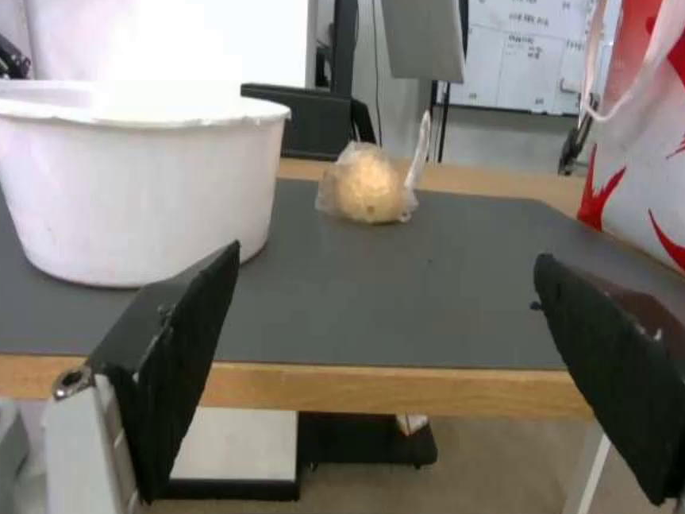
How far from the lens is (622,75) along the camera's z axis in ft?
1.347

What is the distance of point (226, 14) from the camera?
2.591 ft

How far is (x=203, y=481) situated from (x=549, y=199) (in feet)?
3.350

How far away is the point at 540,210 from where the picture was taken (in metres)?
0.582

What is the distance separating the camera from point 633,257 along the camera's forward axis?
44.1 cm

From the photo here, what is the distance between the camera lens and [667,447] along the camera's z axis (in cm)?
7.7

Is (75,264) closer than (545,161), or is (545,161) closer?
(75,264)

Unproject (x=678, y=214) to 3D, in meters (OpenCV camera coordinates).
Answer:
(0.325, -0.031, 0.359)

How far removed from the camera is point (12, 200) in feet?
0.907

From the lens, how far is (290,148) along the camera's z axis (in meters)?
0.736

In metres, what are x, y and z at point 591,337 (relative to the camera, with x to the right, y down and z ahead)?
(0.067, 0.016, 0.100)

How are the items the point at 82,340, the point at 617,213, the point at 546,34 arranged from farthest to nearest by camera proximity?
the point at 546,34 > the point at 617,213 > the point at 82,340

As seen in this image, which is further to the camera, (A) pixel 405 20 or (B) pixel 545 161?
(B) pixel 545 161

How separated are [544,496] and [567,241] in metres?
1.003

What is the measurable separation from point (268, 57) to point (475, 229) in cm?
54.4

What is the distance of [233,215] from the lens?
304 millimetres

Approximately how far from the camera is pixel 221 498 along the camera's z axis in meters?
1.096

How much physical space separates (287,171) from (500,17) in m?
2.537

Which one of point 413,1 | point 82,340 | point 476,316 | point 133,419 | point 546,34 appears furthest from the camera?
point 546,34

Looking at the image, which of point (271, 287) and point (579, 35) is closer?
point (271, 287)

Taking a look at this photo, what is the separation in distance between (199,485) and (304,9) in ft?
3.164

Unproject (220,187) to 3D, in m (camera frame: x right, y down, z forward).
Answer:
(-0.089, -0.038, 0.285)

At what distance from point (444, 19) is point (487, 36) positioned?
3.788ft
